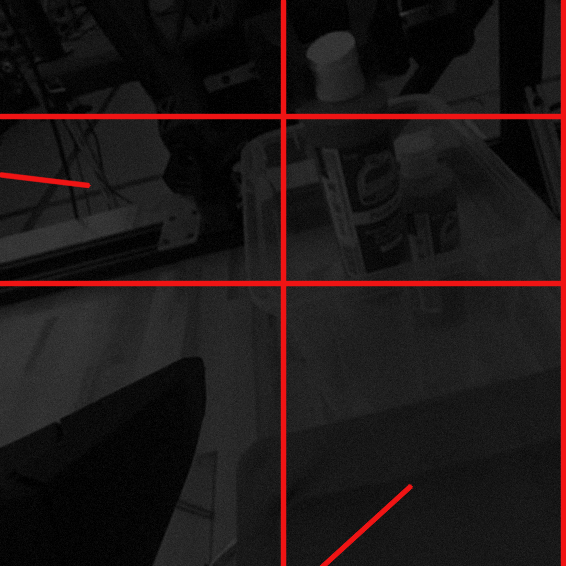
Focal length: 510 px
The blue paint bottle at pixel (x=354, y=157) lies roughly 0.188 metres from the fingertips.
